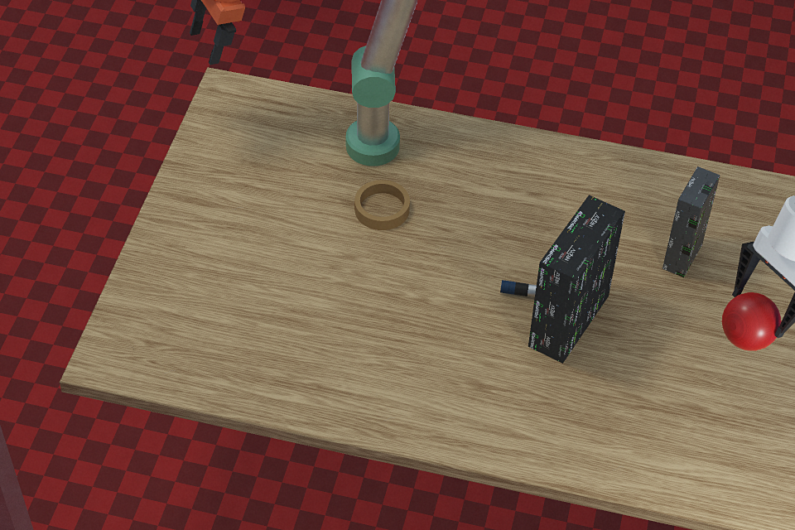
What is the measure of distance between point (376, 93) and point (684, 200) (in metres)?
0.544

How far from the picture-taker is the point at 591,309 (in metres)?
2.511

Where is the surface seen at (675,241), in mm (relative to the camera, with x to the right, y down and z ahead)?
(453, -38, 2560)

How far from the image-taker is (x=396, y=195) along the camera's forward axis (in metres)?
2.712

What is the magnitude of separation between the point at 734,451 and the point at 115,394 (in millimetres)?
959

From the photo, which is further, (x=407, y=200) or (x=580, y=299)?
(x=407, y=200)

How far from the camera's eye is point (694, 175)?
2.521m

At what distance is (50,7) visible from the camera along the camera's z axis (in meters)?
4.402

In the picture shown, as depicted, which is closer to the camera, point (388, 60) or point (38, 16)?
point (388, 60)

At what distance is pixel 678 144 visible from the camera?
4104 millimetres

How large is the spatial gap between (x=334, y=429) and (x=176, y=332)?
0.317 metres

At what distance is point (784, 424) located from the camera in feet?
7.968

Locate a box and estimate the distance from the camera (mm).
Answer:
[691, 221], 2510 mm

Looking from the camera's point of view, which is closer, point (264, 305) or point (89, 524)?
point (264, 305)

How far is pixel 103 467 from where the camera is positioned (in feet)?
11.301

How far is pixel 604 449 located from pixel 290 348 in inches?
20.54

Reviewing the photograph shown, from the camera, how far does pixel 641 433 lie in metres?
2.413

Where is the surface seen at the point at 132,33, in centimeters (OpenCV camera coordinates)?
(-73.4, -64.0, 434.0)
